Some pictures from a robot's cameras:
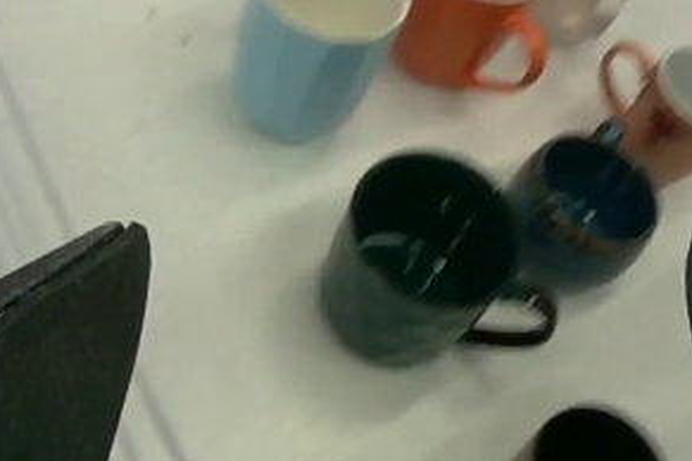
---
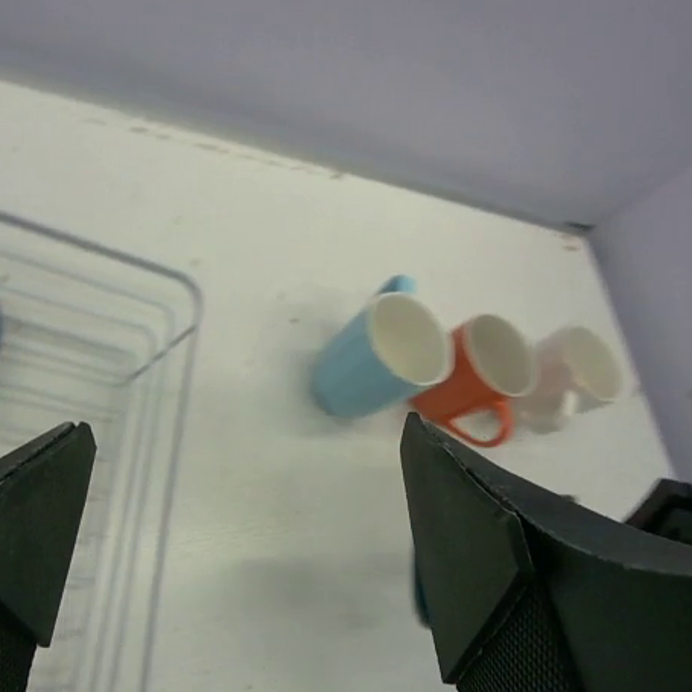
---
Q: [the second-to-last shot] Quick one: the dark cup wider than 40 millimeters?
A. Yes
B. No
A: A
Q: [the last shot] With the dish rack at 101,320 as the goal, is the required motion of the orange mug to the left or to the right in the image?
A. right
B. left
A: B
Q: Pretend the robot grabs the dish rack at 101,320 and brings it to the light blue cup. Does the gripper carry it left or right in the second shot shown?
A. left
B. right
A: B
